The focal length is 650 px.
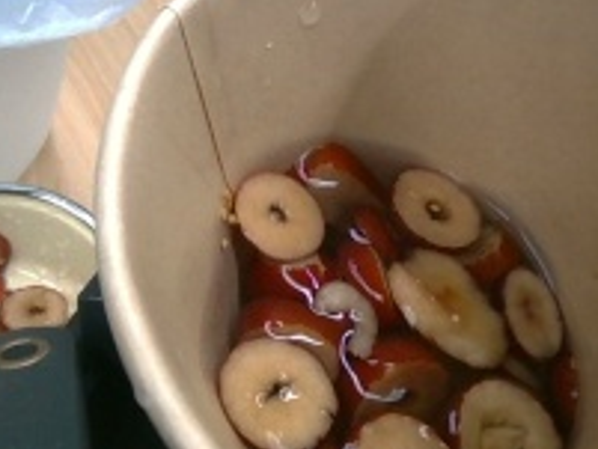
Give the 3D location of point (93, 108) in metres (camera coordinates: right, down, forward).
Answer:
(-0.130, -0.074, 0.420)

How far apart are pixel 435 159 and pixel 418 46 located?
3.1cm

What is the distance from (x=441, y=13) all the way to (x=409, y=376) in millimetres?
60

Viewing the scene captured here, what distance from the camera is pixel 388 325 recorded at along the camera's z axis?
0.333 feet

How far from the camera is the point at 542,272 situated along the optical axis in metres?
0.127

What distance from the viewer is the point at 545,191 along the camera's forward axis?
0.396 feet

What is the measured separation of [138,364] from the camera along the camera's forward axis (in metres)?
0.064

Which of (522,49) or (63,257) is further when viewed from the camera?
(63,257)

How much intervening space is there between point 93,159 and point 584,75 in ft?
1.131

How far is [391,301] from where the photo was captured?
4.02 inches

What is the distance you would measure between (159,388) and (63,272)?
0.183 m

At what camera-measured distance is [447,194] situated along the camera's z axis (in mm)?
132

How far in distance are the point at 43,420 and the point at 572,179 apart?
91 millimetres

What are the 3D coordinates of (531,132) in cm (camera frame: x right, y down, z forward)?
(4.4, -1.7, 11.7)

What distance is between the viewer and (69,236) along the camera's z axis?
0.750 feet

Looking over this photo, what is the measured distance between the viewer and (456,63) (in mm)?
117

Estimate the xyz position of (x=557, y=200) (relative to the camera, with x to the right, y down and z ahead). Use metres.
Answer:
(0.049, -0.004, 0.118)

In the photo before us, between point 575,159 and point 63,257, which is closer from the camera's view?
point 575,159

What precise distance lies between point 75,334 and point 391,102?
0.258 feet

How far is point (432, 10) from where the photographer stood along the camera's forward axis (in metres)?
0.108
